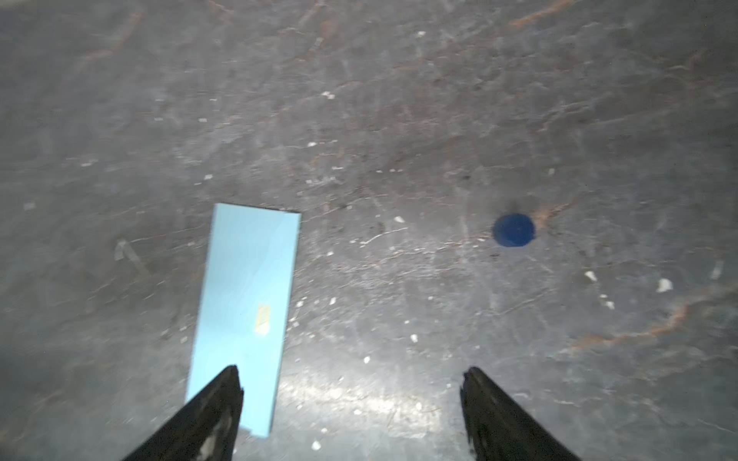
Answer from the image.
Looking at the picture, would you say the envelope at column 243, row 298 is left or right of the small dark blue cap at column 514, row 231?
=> left
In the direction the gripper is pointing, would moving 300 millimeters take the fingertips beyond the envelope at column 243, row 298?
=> yes
